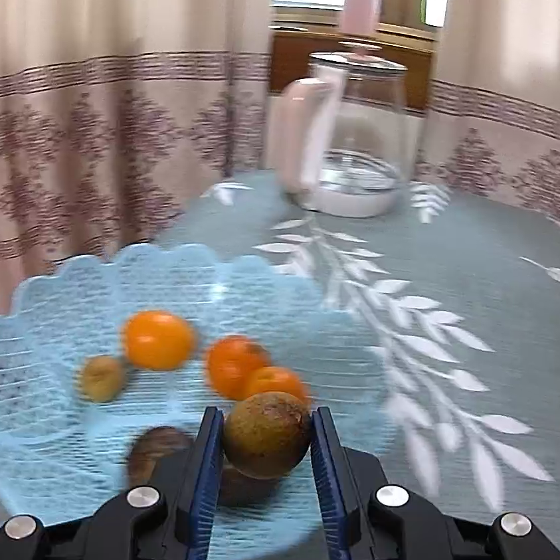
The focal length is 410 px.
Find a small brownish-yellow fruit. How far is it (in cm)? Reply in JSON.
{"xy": [266, 430], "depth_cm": 10.7}
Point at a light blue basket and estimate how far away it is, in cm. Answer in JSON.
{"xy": [52, 451], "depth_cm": 18.0}
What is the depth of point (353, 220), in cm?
45.7
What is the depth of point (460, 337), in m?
0.307
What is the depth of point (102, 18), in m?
0.511
